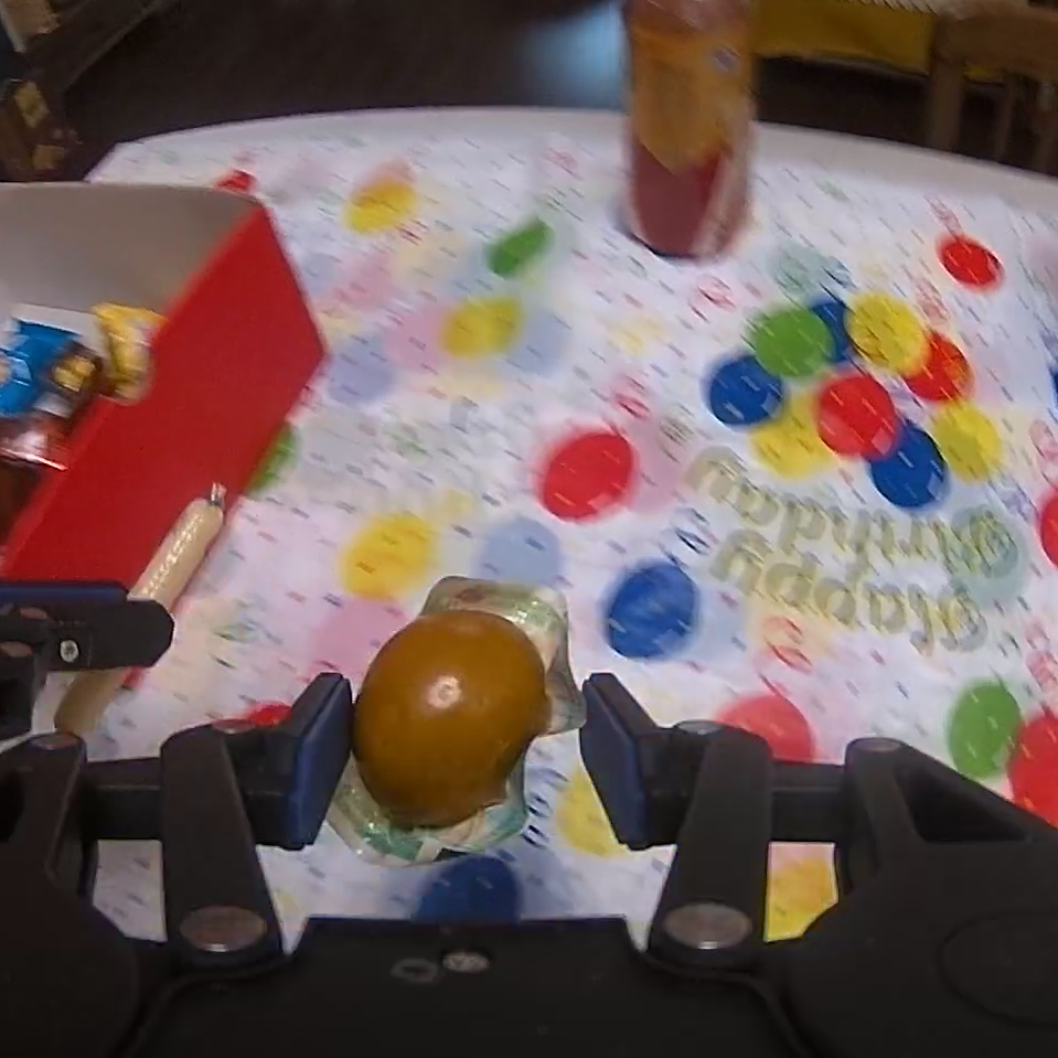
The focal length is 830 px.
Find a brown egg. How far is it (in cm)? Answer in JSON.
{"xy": [451, 702], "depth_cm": 13.6}
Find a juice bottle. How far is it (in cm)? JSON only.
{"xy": [691, 70], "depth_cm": 34.2}
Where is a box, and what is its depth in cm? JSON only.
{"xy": [41, 248], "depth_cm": 46.2}
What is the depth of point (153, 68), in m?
2.431
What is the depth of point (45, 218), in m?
0.435
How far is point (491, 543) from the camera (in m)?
0.361
